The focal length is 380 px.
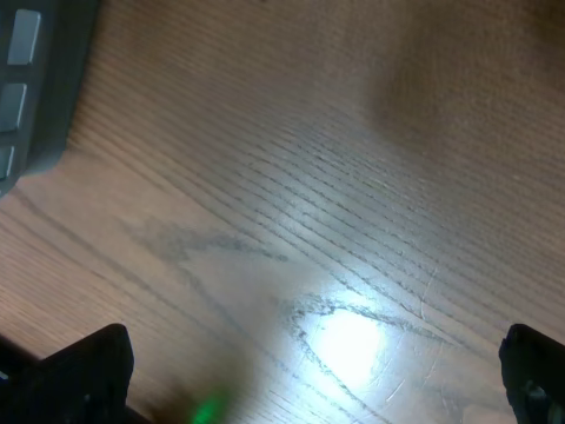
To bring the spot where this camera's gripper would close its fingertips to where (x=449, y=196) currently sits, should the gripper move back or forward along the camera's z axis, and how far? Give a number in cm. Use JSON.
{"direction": "forward", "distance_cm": 9.5}

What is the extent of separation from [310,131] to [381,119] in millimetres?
38

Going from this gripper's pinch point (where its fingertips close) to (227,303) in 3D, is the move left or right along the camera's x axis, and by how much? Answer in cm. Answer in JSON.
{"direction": "left", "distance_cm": 4.2}

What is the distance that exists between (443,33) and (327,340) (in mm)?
182

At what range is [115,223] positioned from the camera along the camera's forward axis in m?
0.265

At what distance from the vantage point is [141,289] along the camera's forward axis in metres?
0.274

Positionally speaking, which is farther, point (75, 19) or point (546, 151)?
point (75, 19)

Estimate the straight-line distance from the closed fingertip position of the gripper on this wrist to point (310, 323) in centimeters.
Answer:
14.8

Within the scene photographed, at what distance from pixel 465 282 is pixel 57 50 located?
0.821 ft

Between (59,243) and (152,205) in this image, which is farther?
(59,243)

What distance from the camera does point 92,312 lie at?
296mm

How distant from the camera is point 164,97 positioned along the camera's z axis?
227mm

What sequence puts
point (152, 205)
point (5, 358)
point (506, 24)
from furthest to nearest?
point (5, 358) > point (152, 205) > point (506, 24)

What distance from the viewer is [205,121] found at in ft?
0.733

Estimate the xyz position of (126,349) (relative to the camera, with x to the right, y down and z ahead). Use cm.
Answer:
(-3.9, 3.5, 10.0)

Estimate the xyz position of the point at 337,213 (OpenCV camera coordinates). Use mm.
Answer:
(31, 1, 213)

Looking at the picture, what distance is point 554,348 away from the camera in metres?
0.073

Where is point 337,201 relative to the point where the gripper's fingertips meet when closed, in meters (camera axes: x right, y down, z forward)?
(0.024, -0.039, 0.116)

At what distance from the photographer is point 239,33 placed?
203mm

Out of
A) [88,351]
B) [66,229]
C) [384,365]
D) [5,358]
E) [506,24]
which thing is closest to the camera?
[88,351]

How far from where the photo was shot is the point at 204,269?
252mm

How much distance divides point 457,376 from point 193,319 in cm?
17.2

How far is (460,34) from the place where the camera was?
0.169 m

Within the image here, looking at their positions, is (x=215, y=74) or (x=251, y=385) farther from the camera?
(x=251, y=385)

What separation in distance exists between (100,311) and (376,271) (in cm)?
20.8

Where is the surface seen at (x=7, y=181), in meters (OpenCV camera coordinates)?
(-0.154, -0.017, 0.226)

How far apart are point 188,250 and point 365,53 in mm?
159
